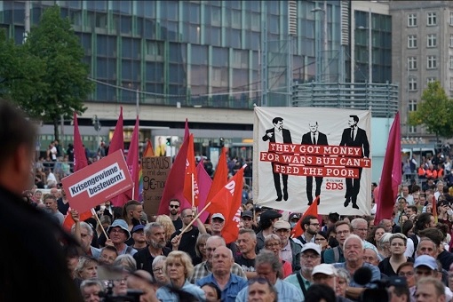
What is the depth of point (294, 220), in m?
17.422
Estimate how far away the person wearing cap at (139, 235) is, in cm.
1217.2
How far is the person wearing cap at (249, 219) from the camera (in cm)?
1500.4
